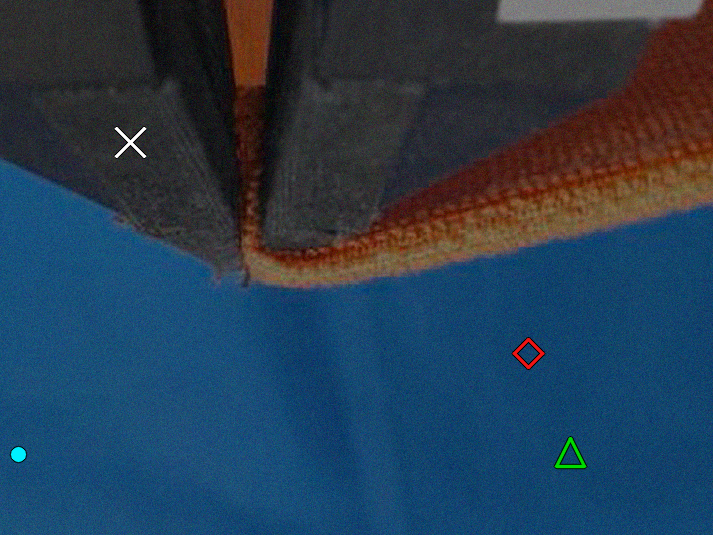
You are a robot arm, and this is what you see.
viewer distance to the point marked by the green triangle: 343mm
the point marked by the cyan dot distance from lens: 327mm
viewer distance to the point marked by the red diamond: 329mm
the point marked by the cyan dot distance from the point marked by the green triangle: 158mm
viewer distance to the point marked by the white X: 94mm
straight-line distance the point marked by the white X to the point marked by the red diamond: 247mm
